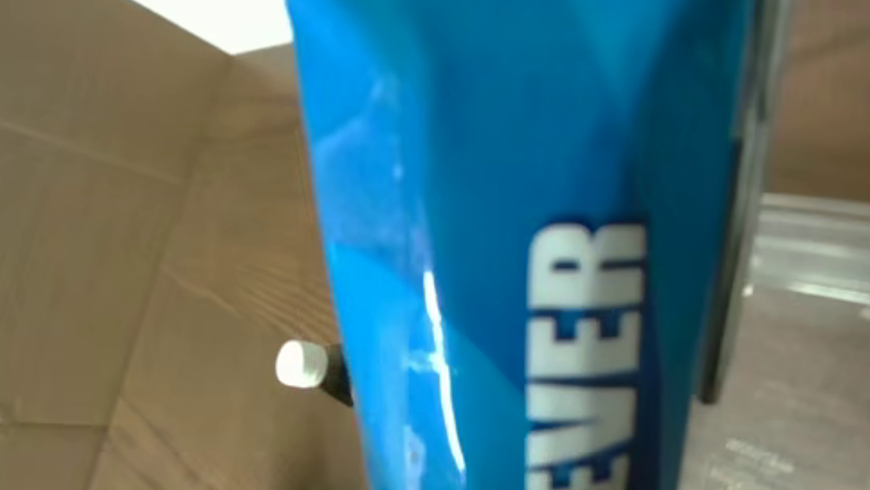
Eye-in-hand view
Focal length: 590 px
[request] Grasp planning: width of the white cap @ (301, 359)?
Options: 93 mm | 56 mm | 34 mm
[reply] 34 mm
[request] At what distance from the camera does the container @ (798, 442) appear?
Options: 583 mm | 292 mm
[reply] 292 mm
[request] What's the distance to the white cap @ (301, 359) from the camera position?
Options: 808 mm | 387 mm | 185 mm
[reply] 387 mm
